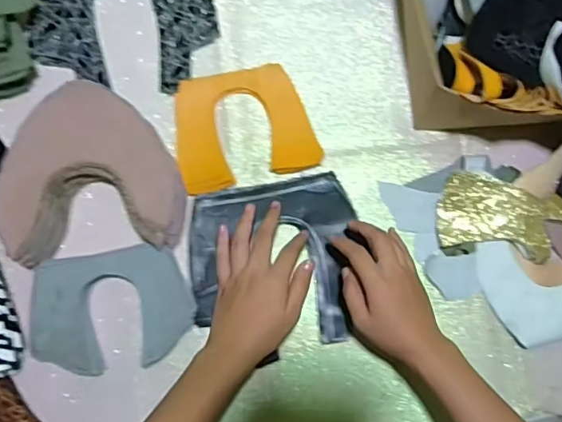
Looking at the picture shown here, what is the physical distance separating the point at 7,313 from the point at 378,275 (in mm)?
361

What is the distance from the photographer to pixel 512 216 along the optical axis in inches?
21.08

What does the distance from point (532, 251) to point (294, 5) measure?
0.396 meters

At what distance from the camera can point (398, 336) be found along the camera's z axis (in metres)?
0.443

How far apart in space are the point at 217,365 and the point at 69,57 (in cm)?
38.3

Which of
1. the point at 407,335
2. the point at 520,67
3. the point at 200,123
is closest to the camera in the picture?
the point at 407,335

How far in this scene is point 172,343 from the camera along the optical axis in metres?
0.532

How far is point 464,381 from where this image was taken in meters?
0.420

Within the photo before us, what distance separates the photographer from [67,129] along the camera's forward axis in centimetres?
57.6

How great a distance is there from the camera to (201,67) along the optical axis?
615 millimetres

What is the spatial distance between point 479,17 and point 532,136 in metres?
0.148

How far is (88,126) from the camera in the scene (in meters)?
0.577

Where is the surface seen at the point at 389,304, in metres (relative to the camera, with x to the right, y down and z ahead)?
(0.099, 0.084, 0.449)

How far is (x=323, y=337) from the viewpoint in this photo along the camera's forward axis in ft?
1.794

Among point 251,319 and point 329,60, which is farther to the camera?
point 329,60

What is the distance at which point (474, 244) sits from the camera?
542 millimetres

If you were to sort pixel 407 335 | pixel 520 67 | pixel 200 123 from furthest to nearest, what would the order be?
pixel 200 123 → pixel 520 67 → pixel 407 335

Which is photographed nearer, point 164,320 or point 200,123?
point 164,320

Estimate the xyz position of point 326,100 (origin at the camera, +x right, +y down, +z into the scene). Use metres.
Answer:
(0.056, -0.126, 0.603)

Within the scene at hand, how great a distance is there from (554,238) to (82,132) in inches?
20.66

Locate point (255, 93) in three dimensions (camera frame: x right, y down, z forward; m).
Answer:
(-0.024, -0.129, 0.596)

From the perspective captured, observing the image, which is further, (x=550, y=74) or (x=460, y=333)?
(x=460, y=333)

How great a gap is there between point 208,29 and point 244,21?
0.043 m
